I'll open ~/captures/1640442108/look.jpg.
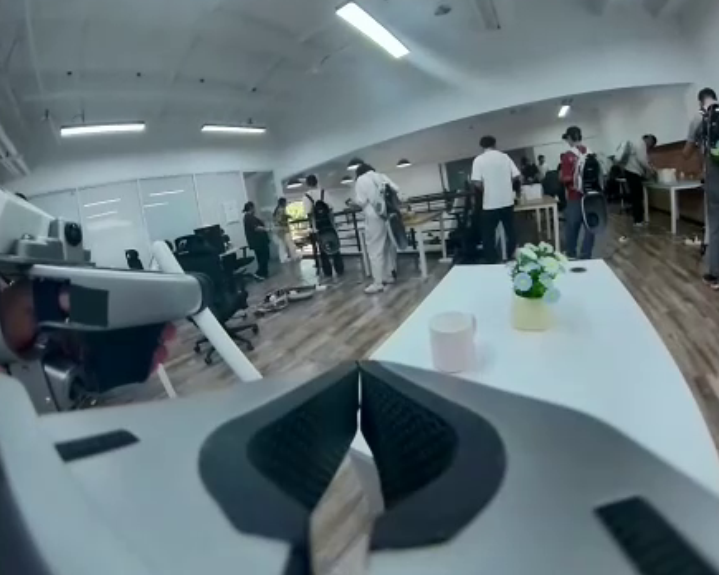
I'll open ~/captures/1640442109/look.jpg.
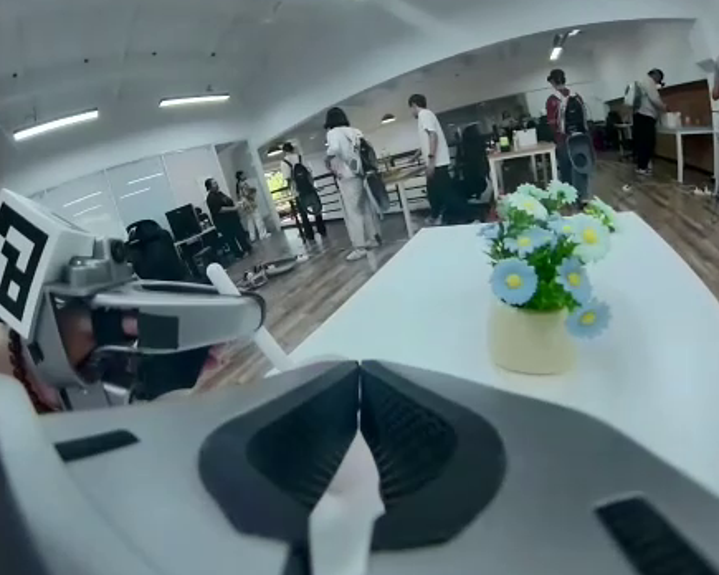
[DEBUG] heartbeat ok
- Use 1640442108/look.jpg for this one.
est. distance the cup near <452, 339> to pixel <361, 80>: 4.97 m
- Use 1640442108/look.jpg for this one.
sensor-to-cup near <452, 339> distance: 0.45 m
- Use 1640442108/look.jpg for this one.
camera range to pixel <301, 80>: 3.67 m
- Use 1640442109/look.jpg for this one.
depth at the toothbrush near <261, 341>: 0.16 m
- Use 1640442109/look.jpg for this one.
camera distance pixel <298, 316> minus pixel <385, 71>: -0.77 m
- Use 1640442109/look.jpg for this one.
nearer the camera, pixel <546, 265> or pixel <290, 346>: pixel <546, 265>
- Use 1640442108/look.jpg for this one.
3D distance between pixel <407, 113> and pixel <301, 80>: 2.20 m
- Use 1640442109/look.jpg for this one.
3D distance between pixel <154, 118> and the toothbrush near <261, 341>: 5.75 m
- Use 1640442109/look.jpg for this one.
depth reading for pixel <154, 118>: 3.17 m
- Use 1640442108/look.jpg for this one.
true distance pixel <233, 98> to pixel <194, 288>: 5.54 m
